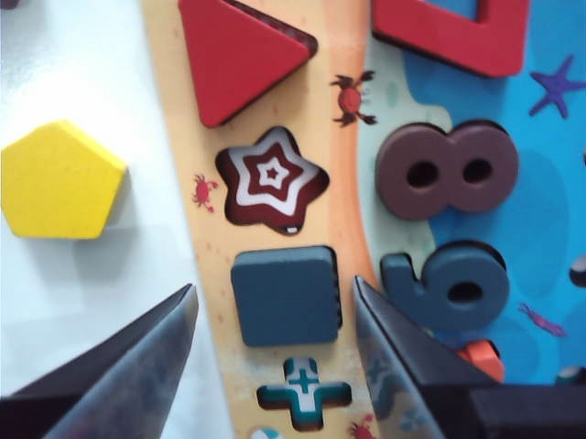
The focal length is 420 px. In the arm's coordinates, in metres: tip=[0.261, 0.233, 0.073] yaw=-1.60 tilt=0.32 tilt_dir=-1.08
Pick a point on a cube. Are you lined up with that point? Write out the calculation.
Cube: at (287, 295)
Spot straight below the gripper: (273, 292)
Gap right in the picture ≈ 0.004 m
Gap up in the picture ≈ 0.001 m
Picture right, in the arm's axes = (cos(yaw), sin(yaw)) = (cos(-1.60), sin(-1.60)) = (-0.029, -1.000)
Picture up, in the arm's axes = (-sin(yaw), cos(yaw)) = (1.000, -0.029)
Move = gap right · picture right + gap up · picture up = 0.004 · (-0.029, -1.000) + 0.001 · (1.000, -0.029) = (0.001, -0.004) m
Goal = tip + move = (0.261, 0.233) + (0.001, -0.004) = (0.262, 0.229) m
Length of the move = √(0.001² + (-0.004)²) = 0.004 m
Lined up (within 0.02 m)? 0.004 < 0.02, so yes
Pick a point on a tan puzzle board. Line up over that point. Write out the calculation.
Tan puzzle board: at (206, 237)
Spot straight below the gripper: (273, 292)
Gap right in the picture ≈ -0.021 m
Gap up in the picture ≈ 0.016 m
Picture right, in the arm's axes = (cos(yaw), sin(yaw)) = (cos(-1.60), sin(-1.60)) = (-0.029, -1.000)
Picture up, in the arm's axes = (-sin(yaw), cos(yaw)) = (1.000, -0.029)
Move = gap right · picture right + gap up · picture up = -0.021 · (-0.029, -1.000) + 0.016 · (1.000, -0.029) = (0.017, 0.021) m
Goal = tip + move = (0.261, 0.233) + (0.017, 0.021) = (0.278, 0.254) m
Length of the move = √(0.017² + 0.021²) = 0.027 m
Lined up to begin with (within 0.02 m)? 0.027 ≥ 0.02, so no
